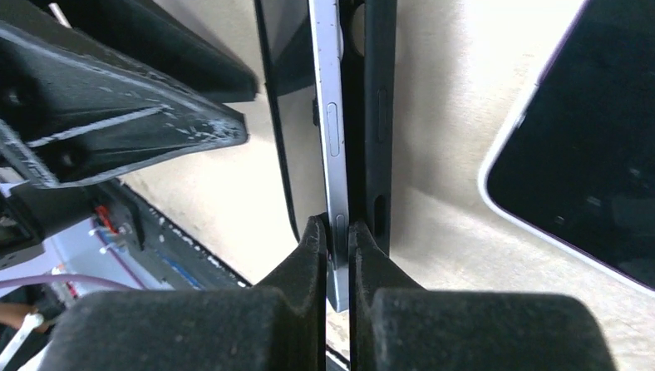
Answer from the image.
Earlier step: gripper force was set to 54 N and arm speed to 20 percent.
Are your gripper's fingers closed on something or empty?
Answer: Your fingers are closed on a thin silver-edged object.
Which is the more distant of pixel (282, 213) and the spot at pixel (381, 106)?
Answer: As for pixel (282, 213) and the spot at pixel (381, 106), the farther away is pixel (282, 213).
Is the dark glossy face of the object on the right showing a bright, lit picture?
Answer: No, it is dark.
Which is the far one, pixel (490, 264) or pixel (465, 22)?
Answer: Of pixel (490, 264) and pixel (465, 22), the one farther from the camera is pixel (490, 264).
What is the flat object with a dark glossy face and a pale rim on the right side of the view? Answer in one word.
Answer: Phone
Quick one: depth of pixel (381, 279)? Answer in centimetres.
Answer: The photo places pixel (381, 279) at a depth of 8.2 cm.
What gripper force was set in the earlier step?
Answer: The gripper force was set to 54 N.
